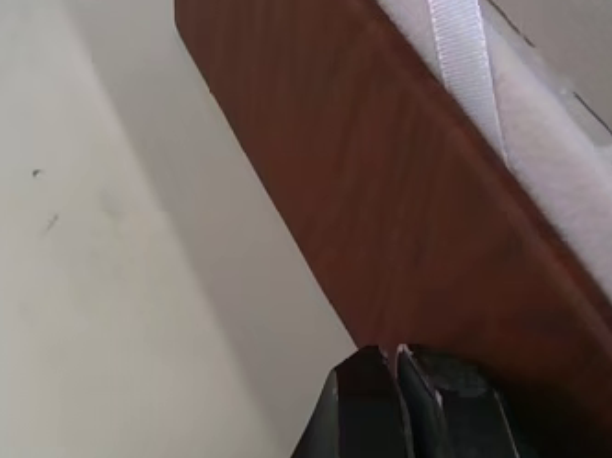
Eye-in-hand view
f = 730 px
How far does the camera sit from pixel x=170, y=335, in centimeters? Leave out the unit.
12

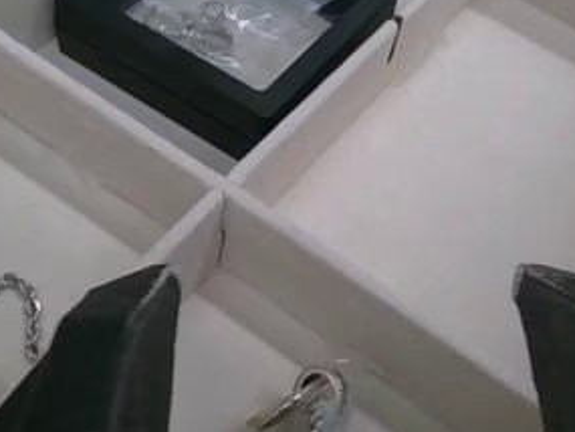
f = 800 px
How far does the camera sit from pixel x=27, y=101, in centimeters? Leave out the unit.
18

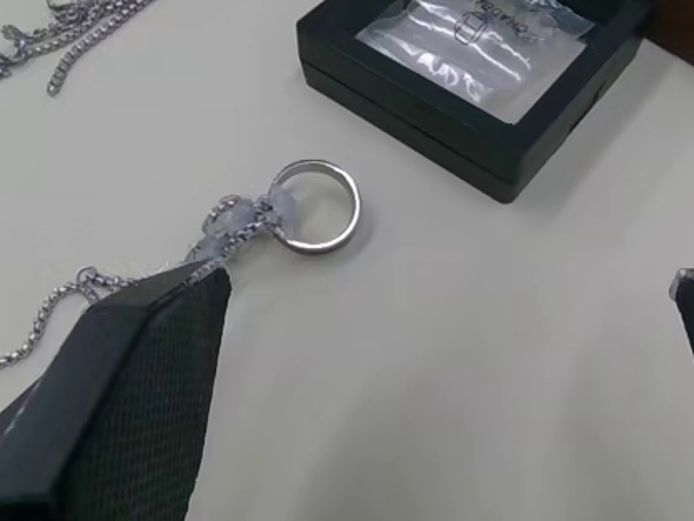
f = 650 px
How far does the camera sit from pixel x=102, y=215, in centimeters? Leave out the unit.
16

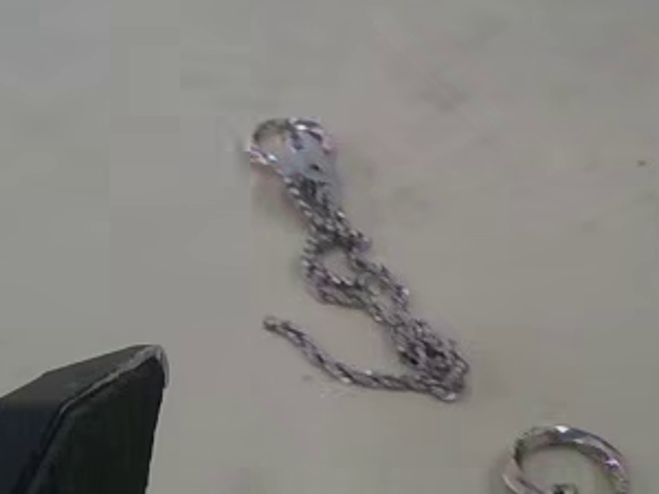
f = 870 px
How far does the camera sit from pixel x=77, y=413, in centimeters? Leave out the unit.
8

